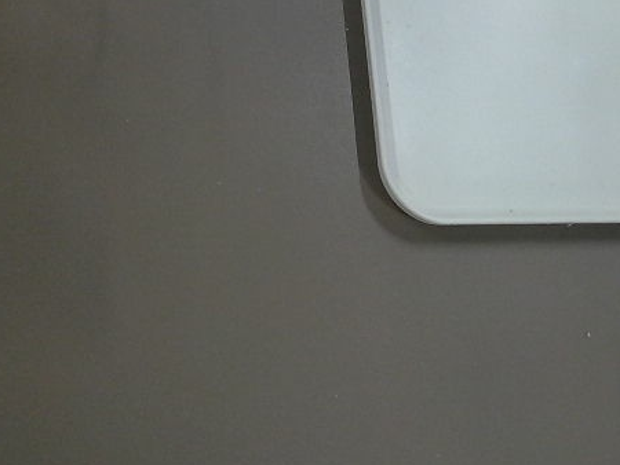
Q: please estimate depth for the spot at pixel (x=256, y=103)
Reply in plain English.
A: The camera is 32.9 cm from the spot at pixel (x=256, y=103).
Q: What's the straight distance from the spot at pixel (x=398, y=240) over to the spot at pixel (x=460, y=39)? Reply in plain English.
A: Roughly 13.5 cm.
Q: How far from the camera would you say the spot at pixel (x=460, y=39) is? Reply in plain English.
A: Close to 38.0 cm.
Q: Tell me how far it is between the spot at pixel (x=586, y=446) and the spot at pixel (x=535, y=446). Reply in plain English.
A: Around 3.3 cm.
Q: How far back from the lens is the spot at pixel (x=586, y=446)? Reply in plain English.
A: I'd say 34.6 cm.
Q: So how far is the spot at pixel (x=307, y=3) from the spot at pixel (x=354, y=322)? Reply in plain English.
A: Just about 17.7 cm.
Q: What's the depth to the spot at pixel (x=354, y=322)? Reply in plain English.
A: Somewhere near 31.9 cm.
